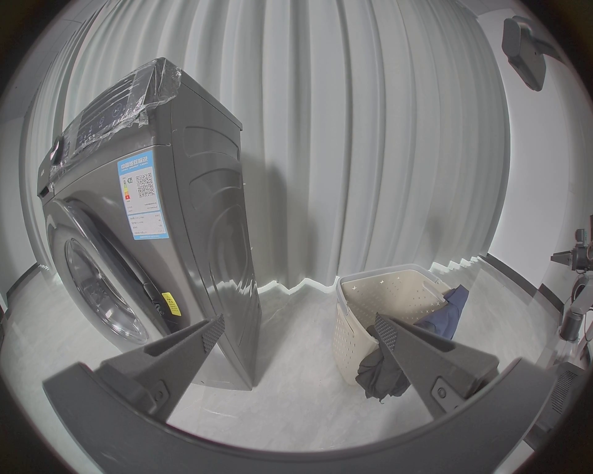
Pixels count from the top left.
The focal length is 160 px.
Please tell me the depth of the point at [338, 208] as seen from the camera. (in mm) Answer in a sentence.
The point at [338, 208] sits 728 mm from the camera.
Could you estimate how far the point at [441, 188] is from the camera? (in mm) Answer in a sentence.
The point at [441, 188] has a depth from the camera of 783 mm.
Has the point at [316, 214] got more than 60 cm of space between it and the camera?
yep
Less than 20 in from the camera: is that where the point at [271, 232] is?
nope
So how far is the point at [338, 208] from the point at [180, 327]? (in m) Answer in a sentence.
The vector from the point at [338, 208] to the point at [180, 327] has a length of 0.710 m.
